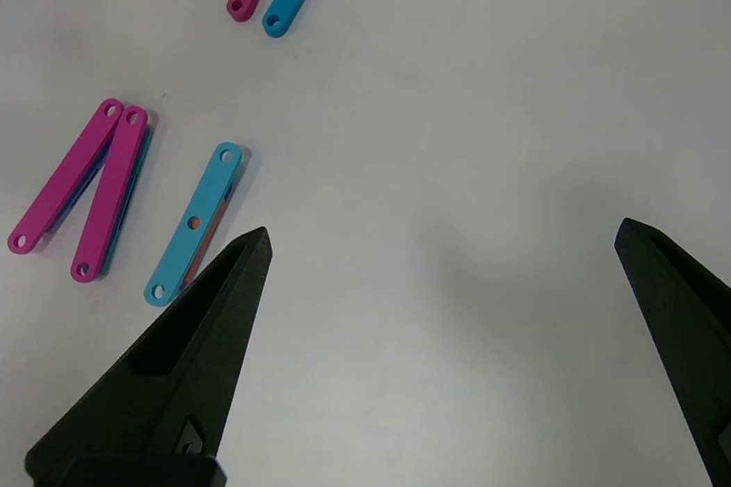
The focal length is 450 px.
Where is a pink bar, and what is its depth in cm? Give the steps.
Position in the image: (70, 172)
Edge pixels: (15, 253), (120, 101)
Apparent span = √((120 - 15)² + (253 - 101)²) = 185 px
Physical span ≈ 12.9 cm
Depth = focal length × physical span / apparent span = 450 × 12.9 / 185 = 31.4 cm
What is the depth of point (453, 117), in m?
0.300
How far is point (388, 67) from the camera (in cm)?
31.3
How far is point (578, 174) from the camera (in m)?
0.282
